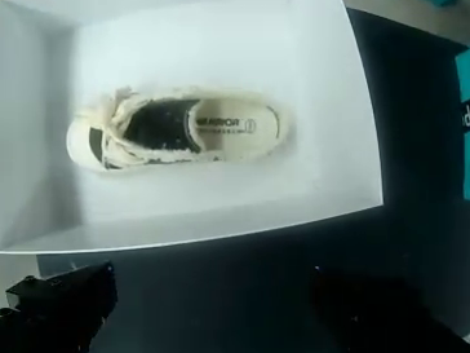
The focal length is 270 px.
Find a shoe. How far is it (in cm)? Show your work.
Location: (133, 129)
Opposite edges: (173, 93), (179, 162)
Apparent size = sqrt((179 - 173)**2 + (162 - 93)**2) = 69 px
Actual size ~ 6.8 cm
Depth = focal length * actual size / apparent size = 270 * 6.8 / 69 = 26.6 cm
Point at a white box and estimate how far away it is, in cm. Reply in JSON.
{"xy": [240, 12], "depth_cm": 34.0}
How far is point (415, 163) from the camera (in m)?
0.349
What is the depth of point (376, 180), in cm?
20.7
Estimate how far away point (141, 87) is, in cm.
33.9
